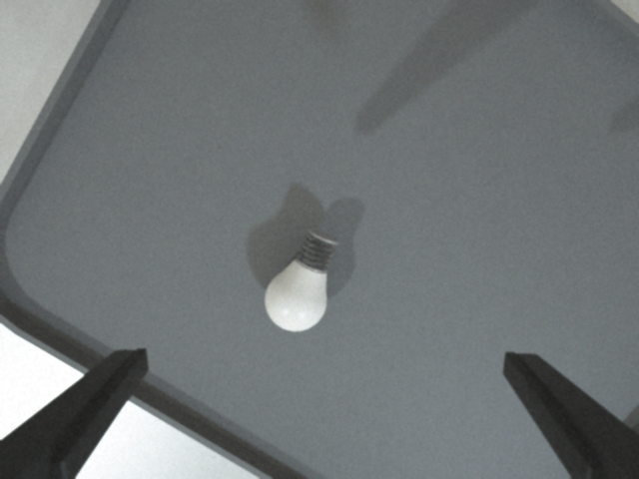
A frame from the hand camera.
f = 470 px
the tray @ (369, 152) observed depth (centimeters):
19.4
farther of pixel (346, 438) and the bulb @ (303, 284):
pixel (346, 438)
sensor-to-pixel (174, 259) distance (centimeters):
20.3
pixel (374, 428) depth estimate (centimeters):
22.1
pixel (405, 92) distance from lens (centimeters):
18.9
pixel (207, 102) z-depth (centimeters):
18.9
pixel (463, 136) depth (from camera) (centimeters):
19.2
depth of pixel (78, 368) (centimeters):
20.4
